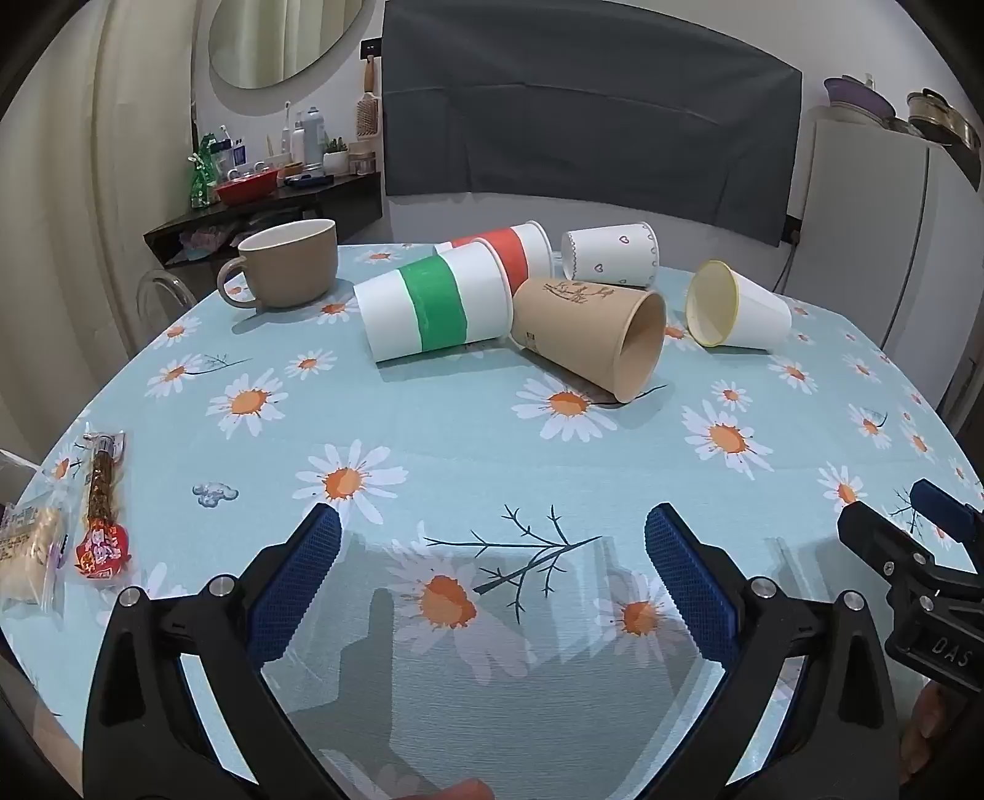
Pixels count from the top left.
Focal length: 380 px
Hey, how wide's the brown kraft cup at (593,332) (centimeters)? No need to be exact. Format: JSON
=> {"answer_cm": 6}
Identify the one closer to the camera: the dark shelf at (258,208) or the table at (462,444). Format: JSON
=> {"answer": "table"}
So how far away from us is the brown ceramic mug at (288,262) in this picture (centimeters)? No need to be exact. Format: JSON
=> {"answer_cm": 28}
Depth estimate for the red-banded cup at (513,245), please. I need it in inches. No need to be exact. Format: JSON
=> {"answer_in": 12}
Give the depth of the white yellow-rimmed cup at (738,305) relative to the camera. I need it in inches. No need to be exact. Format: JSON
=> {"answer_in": 10}
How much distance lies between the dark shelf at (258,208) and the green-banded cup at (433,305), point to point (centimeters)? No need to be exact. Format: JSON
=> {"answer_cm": 80}
